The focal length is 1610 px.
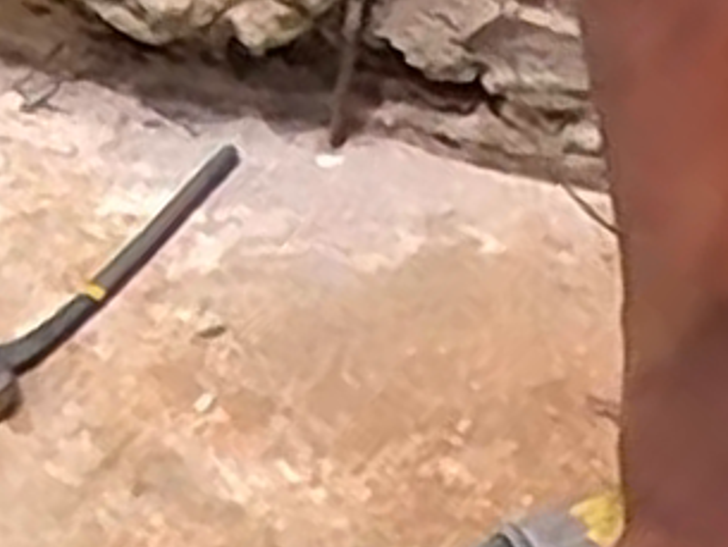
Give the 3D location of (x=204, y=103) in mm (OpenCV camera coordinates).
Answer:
(-83, -88, 836)

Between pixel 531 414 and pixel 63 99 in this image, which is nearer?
pixel 531 414

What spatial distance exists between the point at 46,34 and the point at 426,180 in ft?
0.69

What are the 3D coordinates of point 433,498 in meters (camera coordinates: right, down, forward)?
(0.028, 0.093, 0.681)

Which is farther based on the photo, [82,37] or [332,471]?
[82,37]

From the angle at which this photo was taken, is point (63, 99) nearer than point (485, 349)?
No

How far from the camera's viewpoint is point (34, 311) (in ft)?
2.35

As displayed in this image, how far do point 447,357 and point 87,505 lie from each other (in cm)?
18.1

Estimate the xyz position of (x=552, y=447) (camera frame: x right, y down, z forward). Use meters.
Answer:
(0.080, 0.074, 0.707)

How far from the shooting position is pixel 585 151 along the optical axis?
2.671 feet

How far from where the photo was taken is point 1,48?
2.736 ft

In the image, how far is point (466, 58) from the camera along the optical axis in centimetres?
78.8

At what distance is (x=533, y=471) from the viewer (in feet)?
2.29

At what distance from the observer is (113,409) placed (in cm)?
68.8

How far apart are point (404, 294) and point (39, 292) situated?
0.560 ft

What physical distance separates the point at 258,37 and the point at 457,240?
5.43 inches

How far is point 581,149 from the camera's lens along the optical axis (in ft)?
2.67

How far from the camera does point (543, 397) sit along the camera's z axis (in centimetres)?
72.6

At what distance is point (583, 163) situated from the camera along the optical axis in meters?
0.82

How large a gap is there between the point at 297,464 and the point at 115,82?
25.7cm

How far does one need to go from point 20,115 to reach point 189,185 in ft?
0.37
